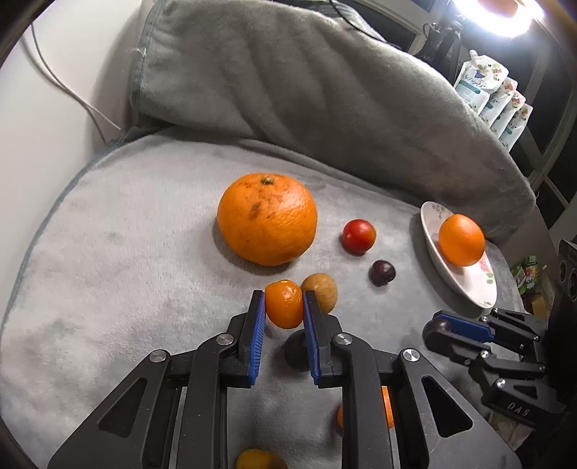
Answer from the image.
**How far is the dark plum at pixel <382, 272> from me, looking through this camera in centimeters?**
Around 18.0 centimetres.

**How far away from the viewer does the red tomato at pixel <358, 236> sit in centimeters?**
Around 18.9 centimetres.

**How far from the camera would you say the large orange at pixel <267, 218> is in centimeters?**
Around 13.2 centimetres.

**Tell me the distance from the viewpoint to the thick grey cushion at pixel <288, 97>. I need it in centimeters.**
Around 21.2 centimetres.

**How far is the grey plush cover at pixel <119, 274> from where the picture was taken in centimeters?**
Around 11.9 centimetres.

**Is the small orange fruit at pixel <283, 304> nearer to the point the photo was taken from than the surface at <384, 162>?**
Yep.

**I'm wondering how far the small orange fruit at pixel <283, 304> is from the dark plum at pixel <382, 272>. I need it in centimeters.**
Around 10.9 centimetres.

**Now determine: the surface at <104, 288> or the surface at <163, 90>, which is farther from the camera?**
The surface at <163, 90>.

